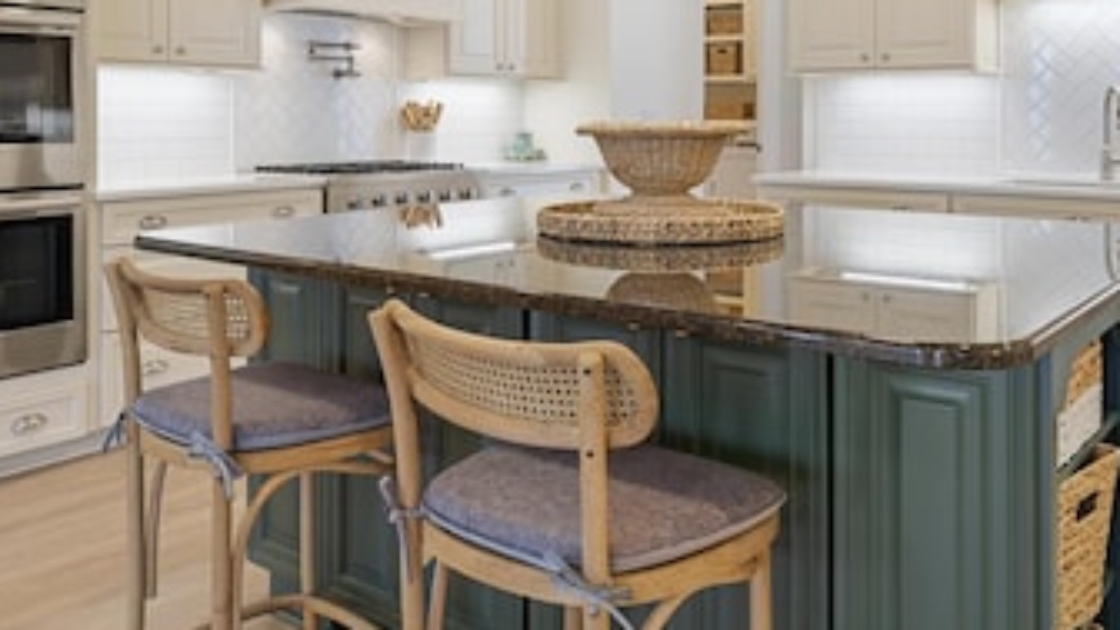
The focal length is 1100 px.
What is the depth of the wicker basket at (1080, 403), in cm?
178.5
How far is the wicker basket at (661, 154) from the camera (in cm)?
231.2
